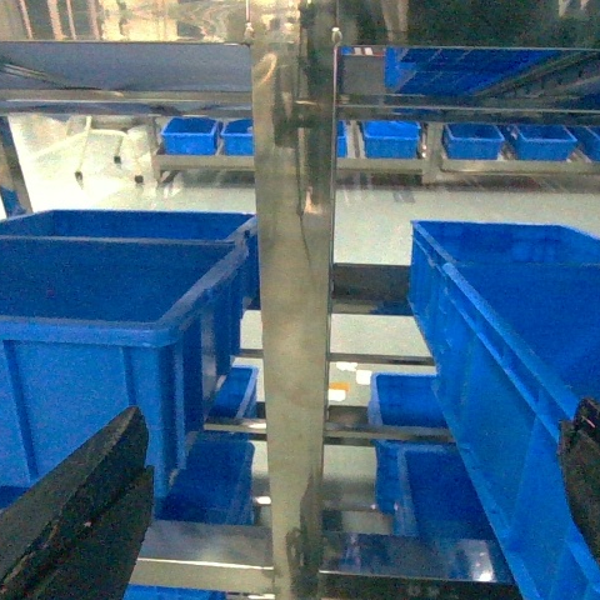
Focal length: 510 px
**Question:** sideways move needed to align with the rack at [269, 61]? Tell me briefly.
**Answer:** 0.027 meters left, approximately.

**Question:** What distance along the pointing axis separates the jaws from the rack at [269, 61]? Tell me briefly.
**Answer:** 0.167 meters more.

